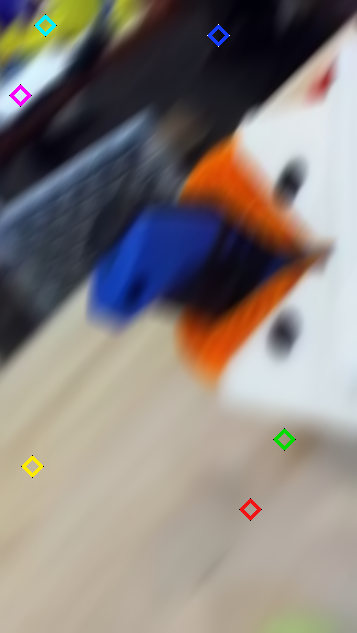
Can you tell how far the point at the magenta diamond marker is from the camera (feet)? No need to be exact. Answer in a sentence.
In camera coordinates, the point at the magenta diamond marker has a depth of 4 feet.
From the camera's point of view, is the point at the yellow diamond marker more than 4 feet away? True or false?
False.
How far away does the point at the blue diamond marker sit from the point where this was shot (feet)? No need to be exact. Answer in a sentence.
Looking through the camera, the point at the blue diamond marker is about 8 feet away.
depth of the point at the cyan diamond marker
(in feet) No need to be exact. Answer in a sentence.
Relative to the camera, the point at the cyan diamond marker sits at a depth of 5 feet.
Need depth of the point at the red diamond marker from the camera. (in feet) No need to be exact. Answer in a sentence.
From the viewpoint of this photo, the point at the red diamond marker is 1 foot away.
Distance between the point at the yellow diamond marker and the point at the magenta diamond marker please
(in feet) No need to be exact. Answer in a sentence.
A string stretched from the point at the yellow diamond marker to the point at the magenta diamond marker would measure 4 feet.
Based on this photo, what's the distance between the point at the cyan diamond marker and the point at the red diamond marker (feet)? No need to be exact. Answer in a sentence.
A straight line from the point at the cyan diamond marker to the point at the red diamond marker would be 5 feet long.
